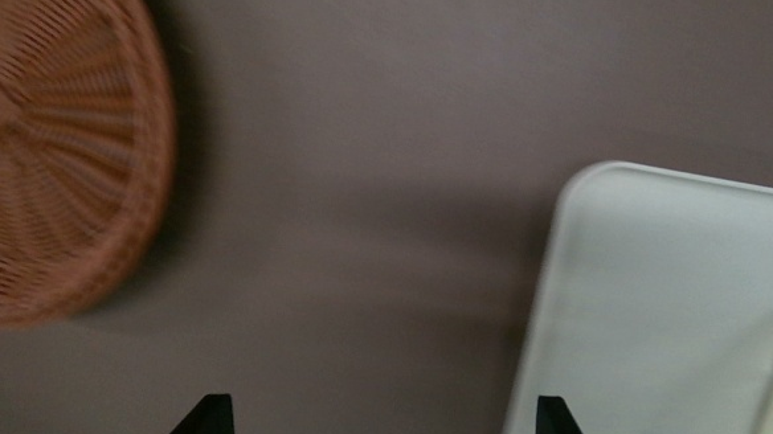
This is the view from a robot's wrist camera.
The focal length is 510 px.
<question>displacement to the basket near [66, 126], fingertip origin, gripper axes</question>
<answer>23.0 centimeters left, 9.6 centimeters up, 20.1 centimeters forward</answer>
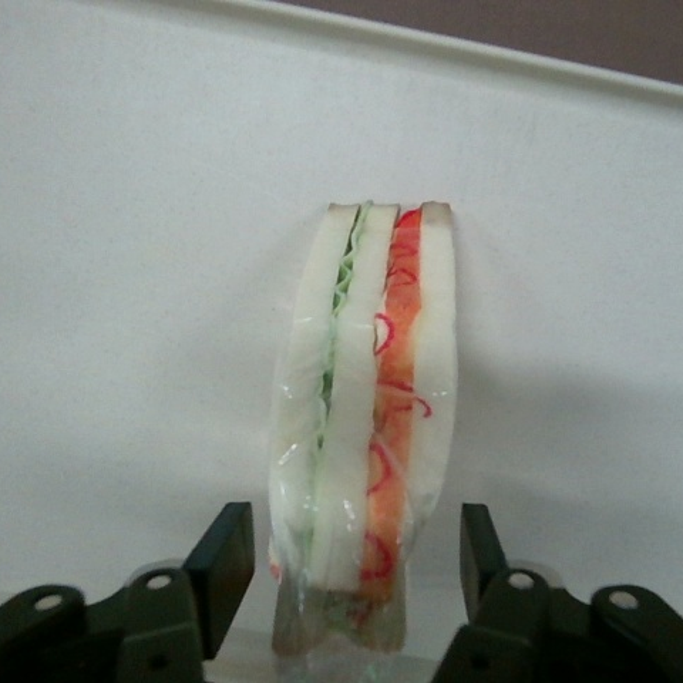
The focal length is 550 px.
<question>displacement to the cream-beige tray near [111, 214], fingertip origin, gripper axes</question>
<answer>9.5 centimeters left, 9.4 centimeters up, 5.8 centimeters forward</answer>
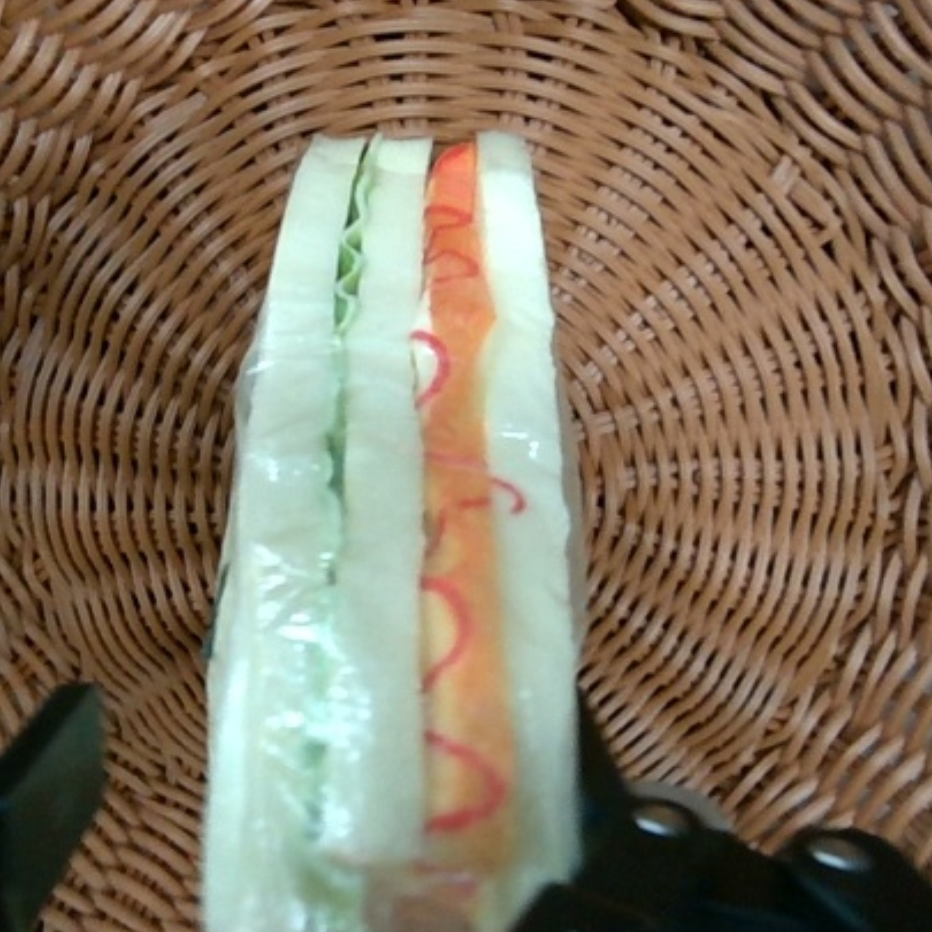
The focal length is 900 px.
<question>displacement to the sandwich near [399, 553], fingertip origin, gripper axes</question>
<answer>1.3 centimeters right, 3.9 centimeters up, 2.8 centimeters back</answer>
